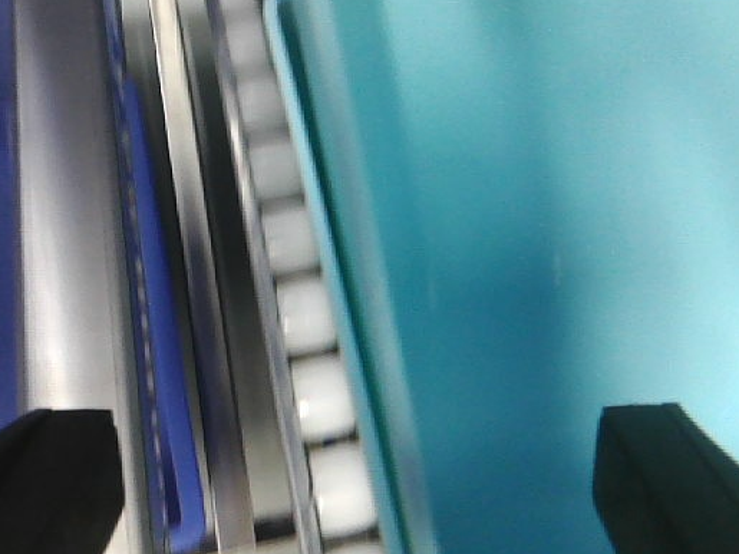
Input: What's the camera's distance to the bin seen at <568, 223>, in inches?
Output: ~9.9 inches.
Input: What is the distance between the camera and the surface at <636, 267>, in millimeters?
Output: ~251 millimeters.
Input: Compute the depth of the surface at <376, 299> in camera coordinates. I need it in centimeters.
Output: ~16.8 centimeters.
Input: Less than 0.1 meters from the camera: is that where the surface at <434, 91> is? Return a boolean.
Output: False
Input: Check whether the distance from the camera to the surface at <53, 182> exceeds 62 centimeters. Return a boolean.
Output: False
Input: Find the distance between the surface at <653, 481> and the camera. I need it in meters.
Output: ~0.093 meters.
